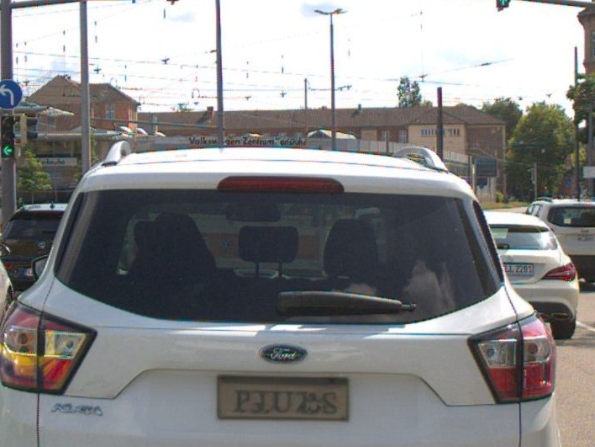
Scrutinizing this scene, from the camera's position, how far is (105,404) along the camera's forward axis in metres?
3.64

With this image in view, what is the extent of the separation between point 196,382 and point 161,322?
1.05 ft

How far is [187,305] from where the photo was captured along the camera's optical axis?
11.7ft

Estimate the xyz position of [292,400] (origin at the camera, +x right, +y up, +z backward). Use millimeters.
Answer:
(-14, -452, -3657)

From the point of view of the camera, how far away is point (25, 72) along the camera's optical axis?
27456 mm

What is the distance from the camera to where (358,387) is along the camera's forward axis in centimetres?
363

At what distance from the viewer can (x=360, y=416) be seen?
143 inches

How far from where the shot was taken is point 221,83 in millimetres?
76311

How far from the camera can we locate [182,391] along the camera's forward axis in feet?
11.9

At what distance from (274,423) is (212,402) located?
215mm

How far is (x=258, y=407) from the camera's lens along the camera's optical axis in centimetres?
369

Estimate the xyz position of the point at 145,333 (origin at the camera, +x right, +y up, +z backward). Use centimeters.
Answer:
(-40, -28, -359)

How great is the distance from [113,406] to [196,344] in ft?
0.88

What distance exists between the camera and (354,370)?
141 inches

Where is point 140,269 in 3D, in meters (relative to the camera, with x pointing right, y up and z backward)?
(-0.45, -0.13, -3.86)

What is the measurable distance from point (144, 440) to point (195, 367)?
226 mm
